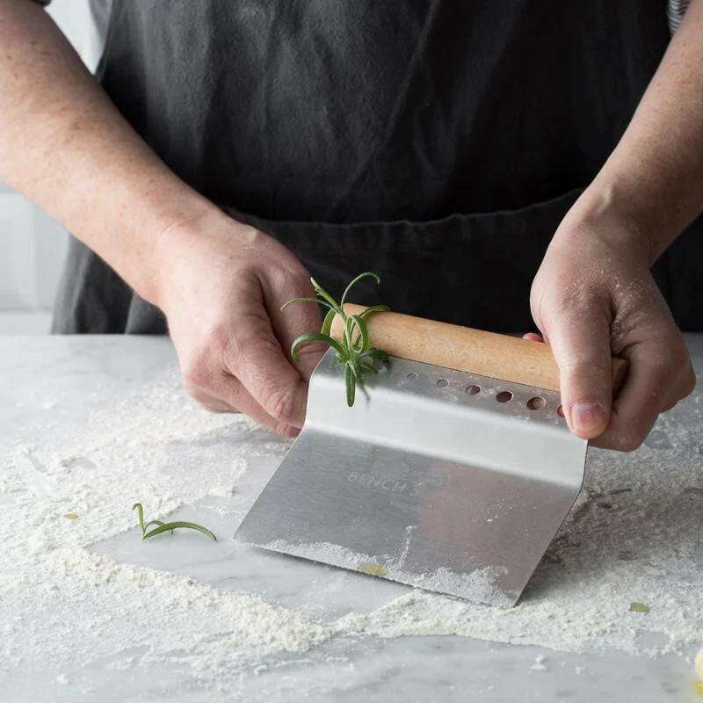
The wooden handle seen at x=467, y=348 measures 0.018 metres across.
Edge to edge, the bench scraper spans 0.133 metres.
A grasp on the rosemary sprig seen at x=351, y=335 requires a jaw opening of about 0.048 metres.
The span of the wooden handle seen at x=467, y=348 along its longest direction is 0.132 metres.
